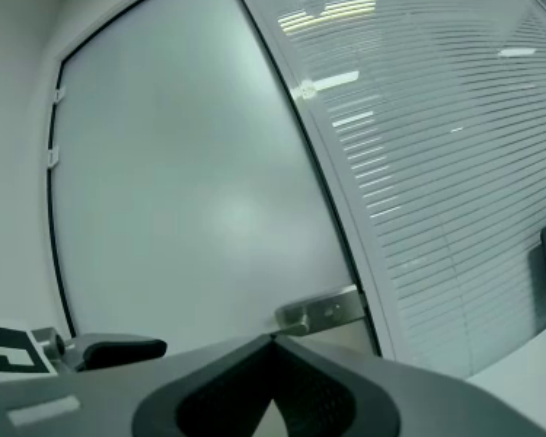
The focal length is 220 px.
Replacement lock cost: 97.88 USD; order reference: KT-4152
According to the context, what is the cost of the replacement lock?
97.88 USD
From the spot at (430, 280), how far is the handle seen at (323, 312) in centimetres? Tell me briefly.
The distance is about 23.1 cm.
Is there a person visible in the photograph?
No, there is no person visible in the photograph.
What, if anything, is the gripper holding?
Nothing visible
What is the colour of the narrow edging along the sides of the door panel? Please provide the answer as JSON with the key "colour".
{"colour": "black"}
